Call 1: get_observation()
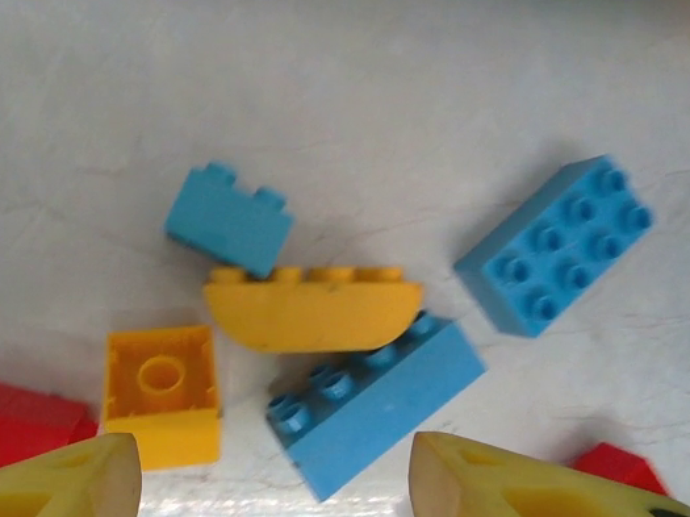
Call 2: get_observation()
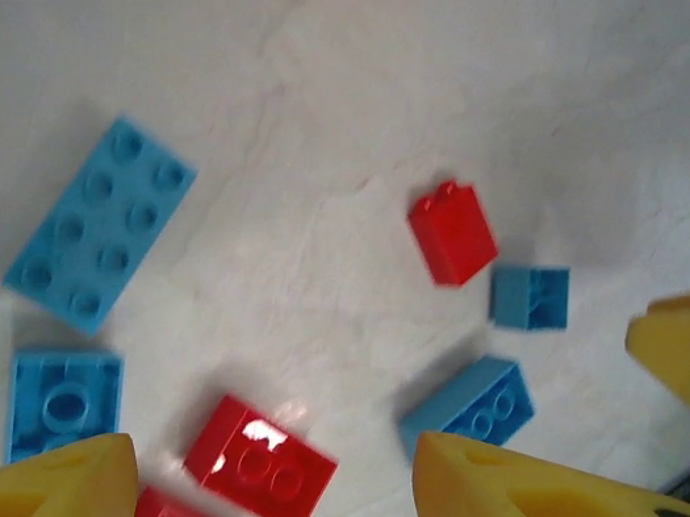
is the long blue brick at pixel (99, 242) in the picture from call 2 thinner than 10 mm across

No.

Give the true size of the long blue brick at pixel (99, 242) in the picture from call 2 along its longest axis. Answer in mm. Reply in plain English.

That's around 62 mm.

